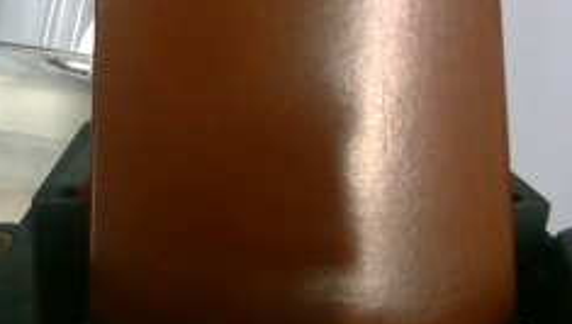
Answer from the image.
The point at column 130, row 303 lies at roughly 69 mm from the camera.
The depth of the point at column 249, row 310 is 71 mm.
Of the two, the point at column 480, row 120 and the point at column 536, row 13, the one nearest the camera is the point at column 480, row 120.
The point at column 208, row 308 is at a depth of 70 mm.
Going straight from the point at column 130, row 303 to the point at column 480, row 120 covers 54 mm.
